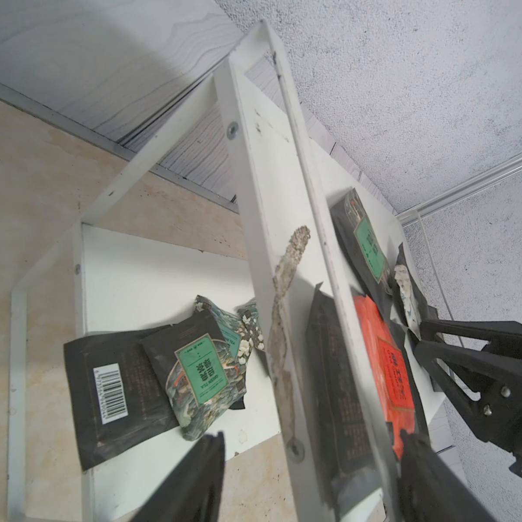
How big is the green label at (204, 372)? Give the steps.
True size ≈ 4.8 cm
Edges: (191, 342), (215, 395)
Size in pixels = √((215 - 191)² + (395 - 342)²) = 58 px
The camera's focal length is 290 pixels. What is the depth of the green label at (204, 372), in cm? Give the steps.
Distance from the camera = focal length · true size / size in pixels = 290 · 4.8 / 58 = 24.0 cm
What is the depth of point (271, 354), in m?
0.108
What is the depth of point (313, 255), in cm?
14.1
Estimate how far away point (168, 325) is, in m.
0.251
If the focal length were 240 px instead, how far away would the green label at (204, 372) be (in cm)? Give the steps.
Distance from the camera = focal length · true size / size in pixels = 240 · 4.8 / 58 = 19.9 cm
